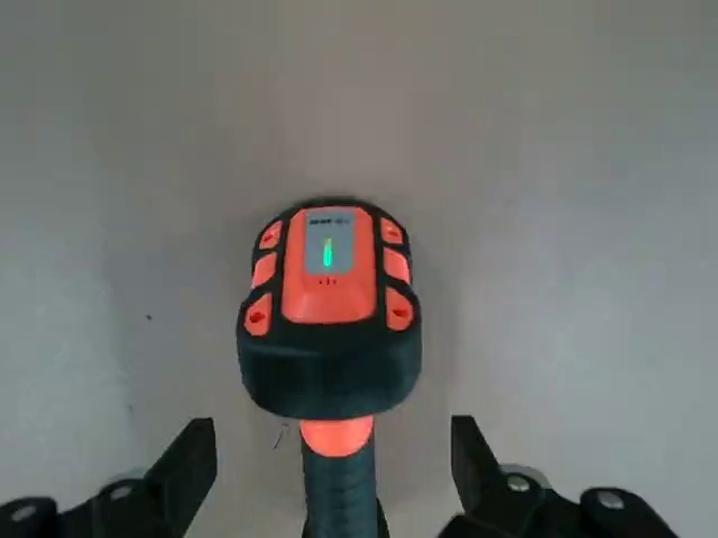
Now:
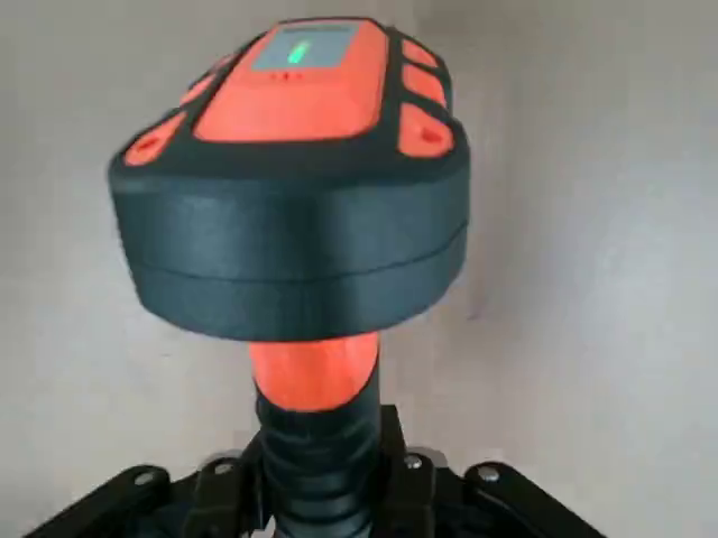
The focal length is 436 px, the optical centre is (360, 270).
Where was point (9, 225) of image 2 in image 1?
out of view
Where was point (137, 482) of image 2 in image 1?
on the gripper
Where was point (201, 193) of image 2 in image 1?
moved
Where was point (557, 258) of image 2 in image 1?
hidden
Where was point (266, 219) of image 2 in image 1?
moved
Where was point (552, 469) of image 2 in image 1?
out of view
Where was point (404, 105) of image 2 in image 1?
moved
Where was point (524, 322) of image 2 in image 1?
hidden
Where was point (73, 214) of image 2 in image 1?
out of view
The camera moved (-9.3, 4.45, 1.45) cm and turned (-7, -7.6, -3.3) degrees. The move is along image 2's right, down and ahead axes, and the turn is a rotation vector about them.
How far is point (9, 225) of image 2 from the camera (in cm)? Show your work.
Match in image 1: out of view, so can't triangulate
Depth ≈ 26.3 cm
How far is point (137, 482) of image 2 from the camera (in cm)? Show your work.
Match in image 1: it moves with the camera, so can't triangulate
Depth ≈ 10.0 cm
